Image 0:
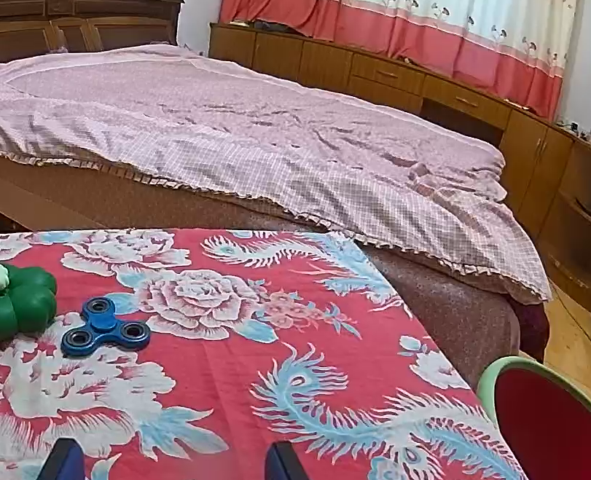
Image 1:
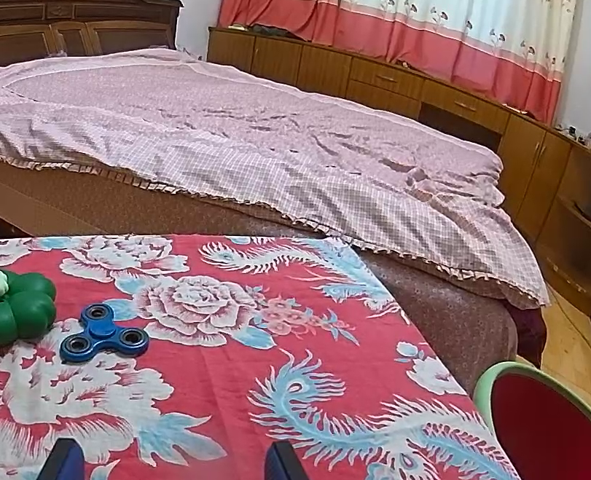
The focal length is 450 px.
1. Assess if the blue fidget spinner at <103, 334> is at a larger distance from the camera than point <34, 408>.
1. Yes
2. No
1
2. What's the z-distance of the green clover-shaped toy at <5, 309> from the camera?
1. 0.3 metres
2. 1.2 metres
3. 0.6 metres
1
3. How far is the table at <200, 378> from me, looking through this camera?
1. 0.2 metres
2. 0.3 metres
2
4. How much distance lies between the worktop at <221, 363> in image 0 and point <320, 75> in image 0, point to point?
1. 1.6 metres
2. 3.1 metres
2
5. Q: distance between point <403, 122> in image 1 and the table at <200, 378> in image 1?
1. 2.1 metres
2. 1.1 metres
1
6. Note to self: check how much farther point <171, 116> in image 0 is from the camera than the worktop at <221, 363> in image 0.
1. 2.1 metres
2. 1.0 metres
2
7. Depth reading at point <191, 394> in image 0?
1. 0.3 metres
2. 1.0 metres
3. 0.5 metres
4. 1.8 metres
1
